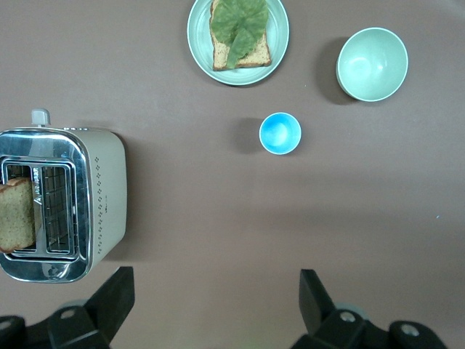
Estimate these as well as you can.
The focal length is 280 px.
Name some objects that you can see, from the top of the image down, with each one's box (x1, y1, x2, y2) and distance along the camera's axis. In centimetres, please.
mint green plate: [187, 0, 289, 86], 55.3 cm
bread slice: [210, 0, 272, 71], 55.1 cm
green lettuce leaf: [211, 0, 268, 68], 53.2 cm
mint green bowl: [336, 28, 408, 102], 56.7 cm
white toaster: [0, 109, 127, 283], 42.5 cm
small blue cup: [259, 112, 302, 155], 58.9 cm
bread slice: [0, 177, 36, 253], 41.3 cm

